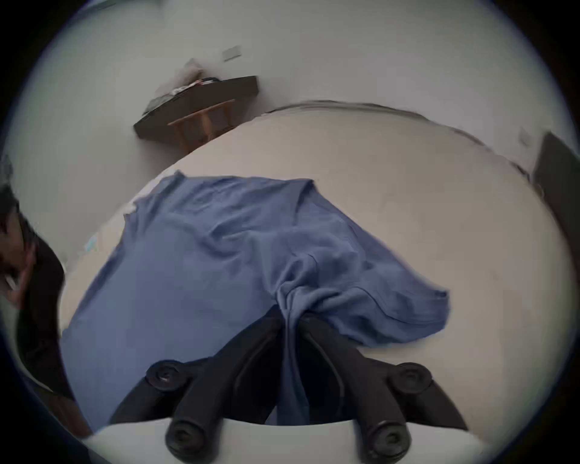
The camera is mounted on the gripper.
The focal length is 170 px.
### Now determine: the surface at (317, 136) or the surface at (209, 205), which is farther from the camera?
The surface at (317, 136)

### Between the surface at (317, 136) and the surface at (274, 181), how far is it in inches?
About 9.8 inches

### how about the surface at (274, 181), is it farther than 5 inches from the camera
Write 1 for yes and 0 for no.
1

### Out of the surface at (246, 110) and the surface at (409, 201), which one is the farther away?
The surface at (246, 110)

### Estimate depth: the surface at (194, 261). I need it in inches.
About 6.2 inches

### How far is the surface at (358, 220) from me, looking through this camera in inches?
About 7.0 inches

